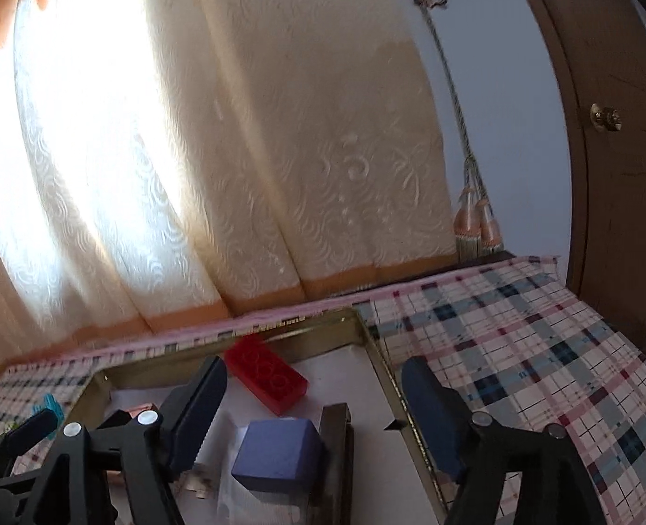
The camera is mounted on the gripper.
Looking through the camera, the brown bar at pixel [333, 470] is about 11.9 centimeters away.
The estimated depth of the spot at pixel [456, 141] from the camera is 33.8 centimeters.
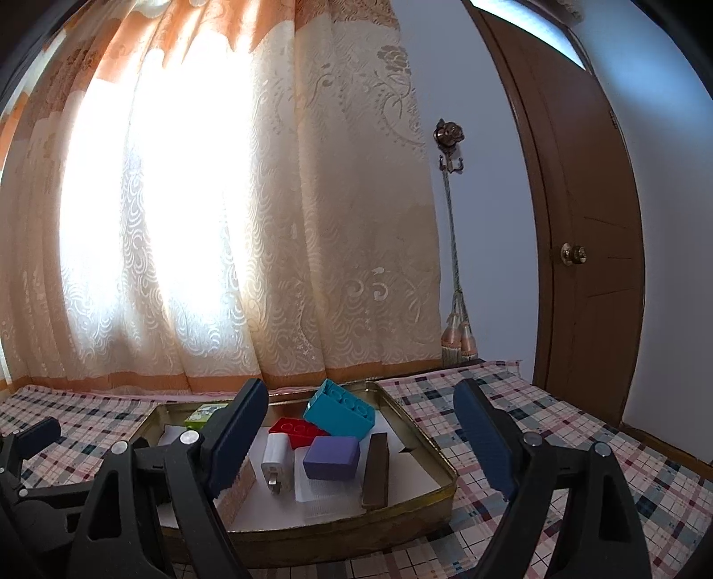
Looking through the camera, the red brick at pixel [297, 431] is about 26.6 centimeters away.
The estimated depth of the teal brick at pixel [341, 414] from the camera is 25.1 centimeters.
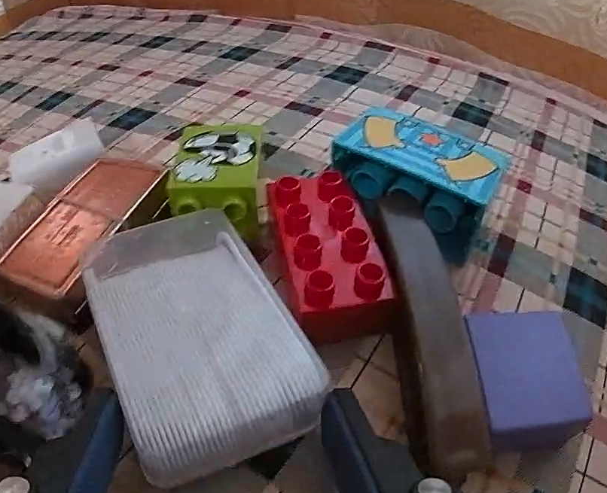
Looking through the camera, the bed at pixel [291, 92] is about 27.0 centimeters away.
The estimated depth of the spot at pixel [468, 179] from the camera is 16.3 centimeters.
